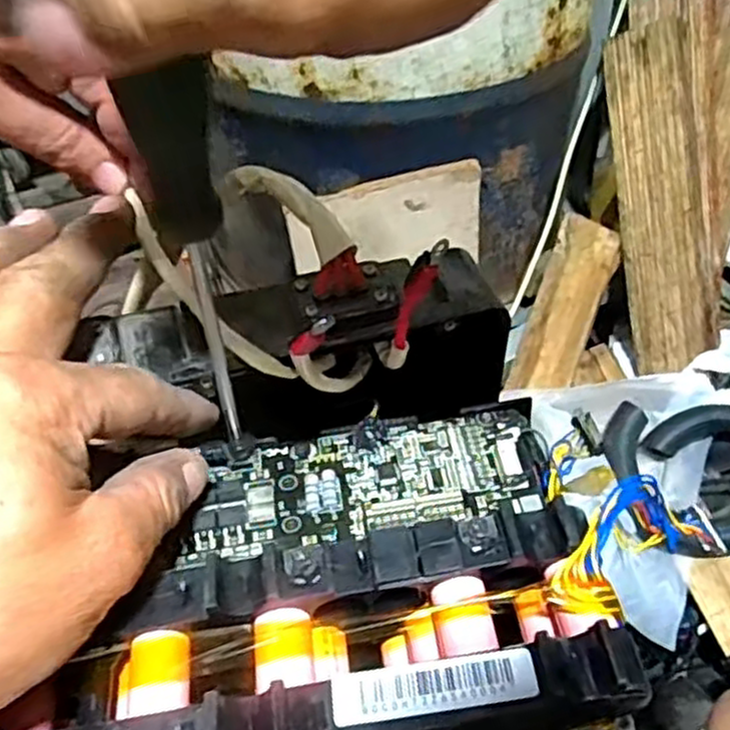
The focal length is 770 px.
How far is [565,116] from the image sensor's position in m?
0.99

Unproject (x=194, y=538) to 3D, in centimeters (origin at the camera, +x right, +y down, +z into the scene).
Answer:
(-6.1, 6.6, 28.5)

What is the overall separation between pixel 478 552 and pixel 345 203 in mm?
710

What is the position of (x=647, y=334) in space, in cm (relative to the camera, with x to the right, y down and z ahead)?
(38.7, -3.5, 101.4)

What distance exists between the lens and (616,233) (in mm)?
1017

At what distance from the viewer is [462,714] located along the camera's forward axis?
8.37 inches

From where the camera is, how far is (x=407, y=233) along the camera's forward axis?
3.056ft

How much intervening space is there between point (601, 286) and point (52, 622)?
0.94 m

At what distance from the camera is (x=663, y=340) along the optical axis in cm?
100.5

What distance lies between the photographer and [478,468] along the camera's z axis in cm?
29.8

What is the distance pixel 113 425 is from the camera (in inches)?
9.43

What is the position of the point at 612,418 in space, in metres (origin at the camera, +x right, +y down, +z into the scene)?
(0.335, 0.077, 0.994)

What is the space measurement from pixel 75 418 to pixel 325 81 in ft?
2.30

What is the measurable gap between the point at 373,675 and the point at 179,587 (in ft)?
0.23

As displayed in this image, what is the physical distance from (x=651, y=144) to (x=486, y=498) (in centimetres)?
83.0

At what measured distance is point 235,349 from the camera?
28.7 centimetres

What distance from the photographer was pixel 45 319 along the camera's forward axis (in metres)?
0.26

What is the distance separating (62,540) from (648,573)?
0.85 m
